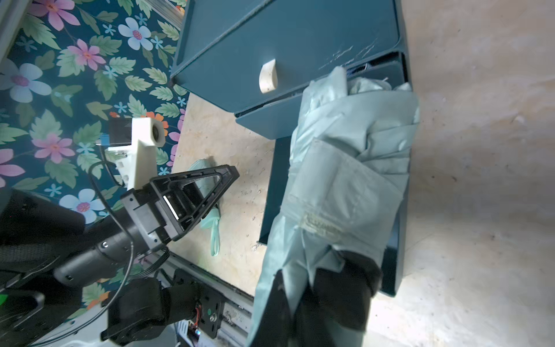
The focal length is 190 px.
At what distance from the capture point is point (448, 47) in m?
0.251

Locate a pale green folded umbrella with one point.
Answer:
(345, 169)

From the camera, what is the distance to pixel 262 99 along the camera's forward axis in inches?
8.52

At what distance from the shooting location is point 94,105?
54.7 cm

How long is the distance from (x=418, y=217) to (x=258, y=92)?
0.230 meters

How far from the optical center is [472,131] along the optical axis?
0.722 ft

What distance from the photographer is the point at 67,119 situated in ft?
1.668

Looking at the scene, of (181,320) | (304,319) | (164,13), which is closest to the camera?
(304,319)

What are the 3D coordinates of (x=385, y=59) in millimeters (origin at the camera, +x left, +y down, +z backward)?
(-82, -83, -156)

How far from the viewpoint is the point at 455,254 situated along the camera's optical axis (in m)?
0.207

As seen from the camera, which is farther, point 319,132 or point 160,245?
point 160,245

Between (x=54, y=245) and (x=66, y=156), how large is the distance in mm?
477

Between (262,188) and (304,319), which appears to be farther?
(262,188)

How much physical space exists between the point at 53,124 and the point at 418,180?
0.799m

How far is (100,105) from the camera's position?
1.824 feet

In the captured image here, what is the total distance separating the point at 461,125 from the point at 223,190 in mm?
287

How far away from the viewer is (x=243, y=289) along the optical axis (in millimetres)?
365

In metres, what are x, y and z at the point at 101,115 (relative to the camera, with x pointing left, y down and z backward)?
(0.526, -0.147, -0.559)
